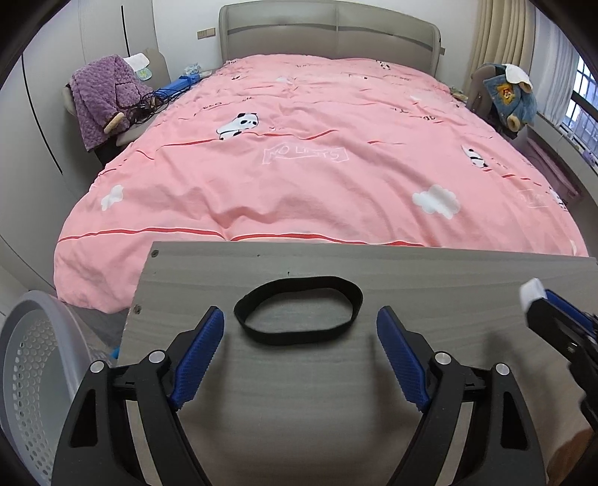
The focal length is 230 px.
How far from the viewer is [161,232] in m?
0.28

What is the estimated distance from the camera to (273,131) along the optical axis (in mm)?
410

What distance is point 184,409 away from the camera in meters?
0.10

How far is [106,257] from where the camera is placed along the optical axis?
10.08 inches

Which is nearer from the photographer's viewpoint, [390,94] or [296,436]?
[296,436]

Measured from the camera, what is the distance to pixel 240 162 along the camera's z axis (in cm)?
35.5

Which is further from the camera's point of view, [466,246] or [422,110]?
[422,110]

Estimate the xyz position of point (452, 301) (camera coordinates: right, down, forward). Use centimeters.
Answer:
(11.1, 3.4, 13.9)

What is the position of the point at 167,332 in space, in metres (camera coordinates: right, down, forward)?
(-0.087, 0.051, 0.127)

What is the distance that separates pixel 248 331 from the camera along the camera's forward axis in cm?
12.7

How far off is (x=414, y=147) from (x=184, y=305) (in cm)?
45.1

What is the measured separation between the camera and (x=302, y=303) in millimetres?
140

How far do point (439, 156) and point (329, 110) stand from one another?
279 millimetres

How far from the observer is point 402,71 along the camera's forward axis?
1152mm

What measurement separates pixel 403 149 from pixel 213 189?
33.9 cm

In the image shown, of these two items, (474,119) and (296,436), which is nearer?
(296,436)

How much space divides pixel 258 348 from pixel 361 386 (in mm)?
64

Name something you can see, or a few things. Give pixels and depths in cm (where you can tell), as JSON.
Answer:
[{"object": "grey perforated bin", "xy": [34, 373]}, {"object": "cap", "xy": [533, 292]}, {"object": "grey wooden table", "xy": [299, 418], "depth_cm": 10.2}, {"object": "black elastic band", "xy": [299, 311]}, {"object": "pink quilt", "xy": [317, 161], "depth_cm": 34.8}]
